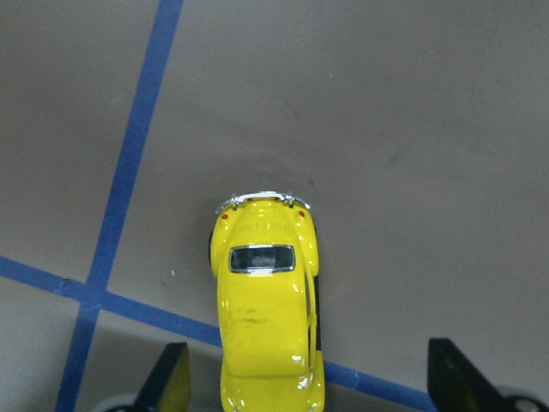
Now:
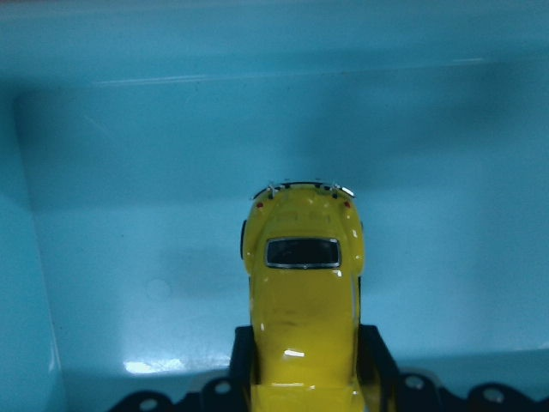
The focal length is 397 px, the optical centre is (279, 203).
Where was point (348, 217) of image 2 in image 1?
moved
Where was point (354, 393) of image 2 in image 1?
moved
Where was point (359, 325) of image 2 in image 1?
on the gripper
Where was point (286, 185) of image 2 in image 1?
moved
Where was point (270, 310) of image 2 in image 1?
moved
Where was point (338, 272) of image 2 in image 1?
moved
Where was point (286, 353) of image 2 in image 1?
moved
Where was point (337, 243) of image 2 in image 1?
moved
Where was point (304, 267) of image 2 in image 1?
moved
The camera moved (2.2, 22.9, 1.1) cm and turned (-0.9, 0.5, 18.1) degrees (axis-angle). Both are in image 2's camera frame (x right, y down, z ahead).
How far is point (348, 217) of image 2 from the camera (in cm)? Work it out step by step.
Same point in image 1: it moved, so can't triangulate
Depth by eye: about 15.2 cm
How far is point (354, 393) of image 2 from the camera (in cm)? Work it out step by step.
Same point in image 1: it moved, so can't triangulate
Depth by eye: about 14.0 cm
